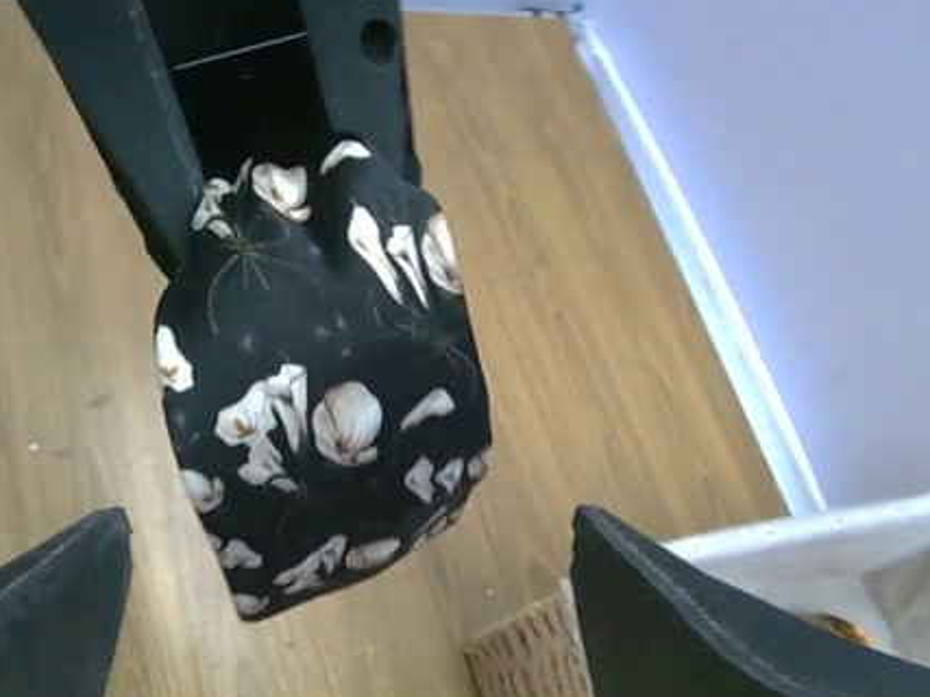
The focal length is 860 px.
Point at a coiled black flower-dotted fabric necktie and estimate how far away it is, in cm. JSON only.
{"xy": [325, 395], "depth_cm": 17.0}
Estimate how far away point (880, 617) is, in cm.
63.7
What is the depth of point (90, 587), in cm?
12.8
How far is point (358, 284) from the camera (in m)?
0.17
